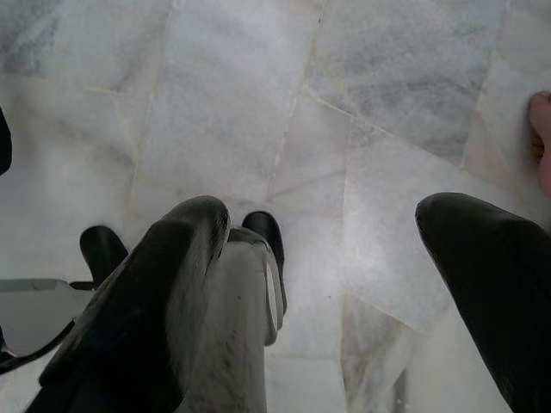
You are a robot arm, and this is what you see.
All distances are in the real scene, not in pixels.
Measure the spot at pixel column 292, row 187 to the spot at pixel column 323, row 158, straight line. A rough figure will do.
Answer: They're about 75 millimetres apart.
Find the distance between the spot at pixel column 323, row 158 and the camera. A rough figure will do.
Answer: It's roughly 623 millimetres from the lens.
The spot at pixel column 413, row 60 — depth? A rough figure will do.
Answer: Close to 628 millimetres.
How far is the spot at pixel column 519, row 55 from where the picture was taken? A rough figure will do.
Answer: Close to 633 millimetres.
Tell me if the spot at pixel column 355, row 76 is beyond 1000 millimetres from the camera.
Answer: no
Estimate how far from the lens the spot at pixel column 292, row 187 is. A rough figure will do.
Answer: 622 millimetres or so.
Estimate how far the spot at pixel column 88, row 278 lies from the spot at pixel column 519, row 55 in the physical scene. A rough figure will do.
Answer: ~882 millimetres
